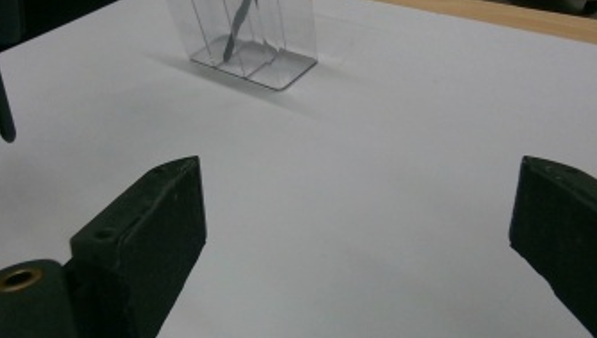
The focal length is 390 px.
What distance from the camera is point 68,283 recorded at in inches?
2.52

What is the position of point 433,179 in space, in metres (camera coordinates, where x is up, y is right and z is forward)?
(-0.007, 0.088, 0.247)

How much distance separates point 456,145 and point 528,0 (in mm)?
1801

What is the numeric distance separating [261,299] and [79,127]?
0.772 ft

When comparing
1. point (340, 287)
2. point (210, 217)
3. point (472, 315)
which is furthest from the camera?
point (210, 217)

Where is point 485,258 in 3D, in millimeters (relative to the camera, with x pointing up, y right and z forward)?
(-48, 101, 205)

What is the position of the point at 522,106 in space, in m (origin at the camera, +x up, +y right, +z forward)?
(0.048, 0.171, 0.283)

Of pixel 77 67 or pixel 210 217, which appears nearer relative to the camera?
pixel 210 217

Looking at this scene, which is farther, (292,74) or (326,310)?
(292,74)

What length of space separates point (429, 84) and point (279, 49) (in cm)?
12.8

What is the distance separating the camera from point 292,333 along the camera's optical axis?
0.19m

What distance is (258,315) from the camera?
7.97 inches

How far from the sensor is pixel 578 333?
173 millimetres

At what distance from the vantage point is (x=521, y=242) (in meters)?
0.10

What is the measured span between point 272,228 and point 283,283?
3.7 centimetres

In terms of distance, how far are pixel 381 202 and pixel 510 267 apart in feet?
0.26

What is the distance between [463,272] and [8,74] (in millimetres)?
480

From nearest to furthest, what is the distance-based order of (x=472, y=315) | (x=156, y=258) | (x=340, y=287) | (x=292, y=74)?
(x=156, y=258), (x=472, y=315), (x=340, y=287), (x=292, y=74)

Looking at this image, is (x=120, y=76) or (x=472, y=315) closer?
(x=472, y=315)

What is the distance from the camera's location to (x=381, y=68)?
34.2 centimetres

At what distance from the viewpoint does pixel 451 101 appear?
299 millimetres

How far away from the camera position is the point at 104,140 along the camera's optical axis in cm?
32.2

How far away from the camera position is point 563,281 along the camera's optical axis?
0.269 feet
